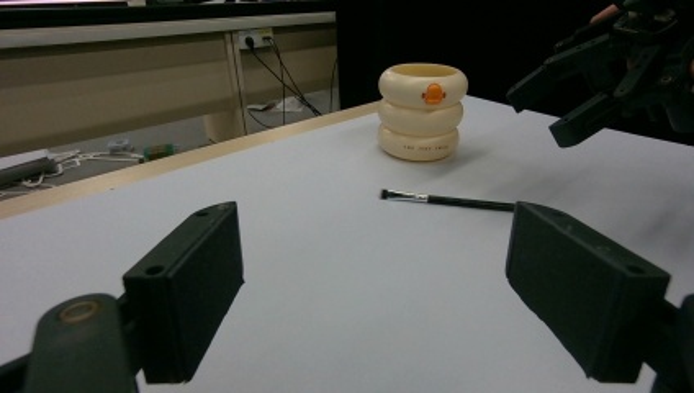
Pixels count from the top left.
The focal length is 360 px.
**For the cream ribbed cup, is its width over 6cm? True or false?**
true

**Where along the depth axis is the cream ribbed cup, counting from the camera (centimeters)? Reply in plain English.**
Looks like 40cm.

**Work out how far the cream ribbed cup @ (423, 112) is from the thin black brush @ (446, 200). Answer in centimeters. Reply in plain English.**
About 11cm, straight-line.

